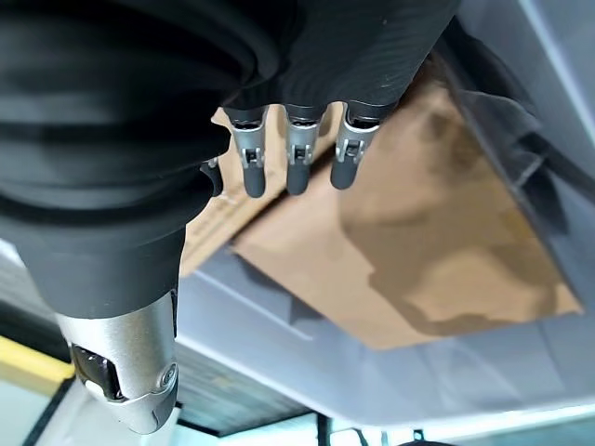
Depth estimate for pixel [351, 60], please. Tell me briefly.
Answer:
Somewhere near 0.081 metres.
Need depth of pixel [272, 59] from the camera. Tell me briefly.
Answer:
0.065 metres or so.
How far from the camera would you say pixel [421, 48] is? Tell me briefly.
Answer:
Somewhere near 0.079 metres.
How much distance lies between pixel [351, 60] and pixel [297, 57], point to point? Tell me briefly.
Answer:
Close to 0.016 metres.
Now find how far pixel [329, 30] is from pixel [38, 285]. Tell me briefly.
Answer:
Just about 0.092 metres.
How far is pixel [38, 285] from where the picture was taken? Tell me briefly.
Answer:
Somewhere near 0.071 metres.
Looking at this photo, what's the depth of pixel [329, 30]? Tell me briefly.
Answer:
Depth: 0.069 metres.
